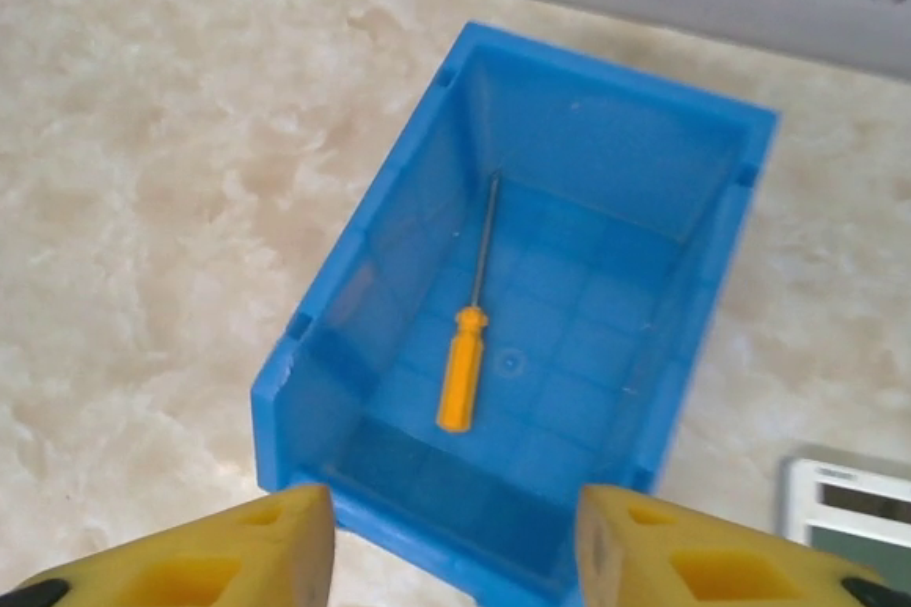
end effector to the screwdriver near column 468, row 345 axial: 21.9 centimeters.
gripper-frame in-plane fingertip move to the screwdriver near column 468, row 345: Right: 0.9 centimeters, then down: 10.5 centimeters.
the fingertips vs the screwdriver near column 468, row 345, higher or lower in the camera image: Lower.
